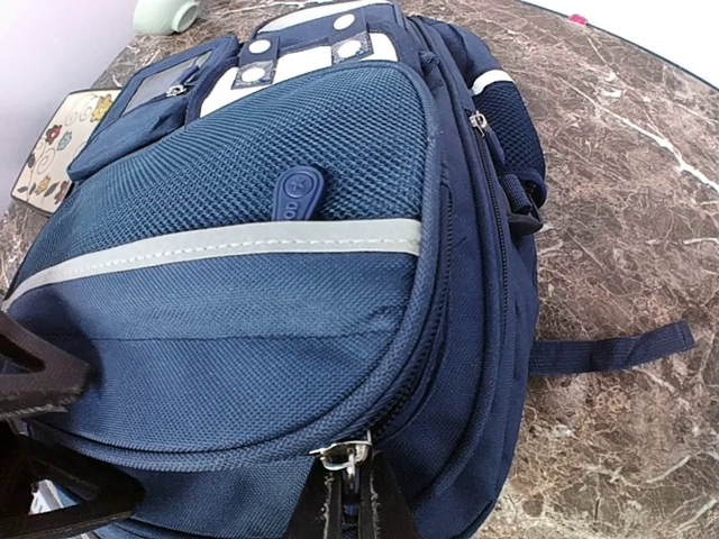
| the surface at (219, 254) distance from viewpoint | 0.098 metres |
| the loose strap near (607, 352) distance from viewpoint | 0.226 metres |
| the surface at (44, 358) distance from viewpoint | 0.091 metres |
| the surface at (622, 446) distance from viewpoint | 0.204 metres |
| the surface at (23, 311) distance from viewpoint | 0.118 metres |
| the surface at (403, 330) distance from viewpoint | 0.083 metres |
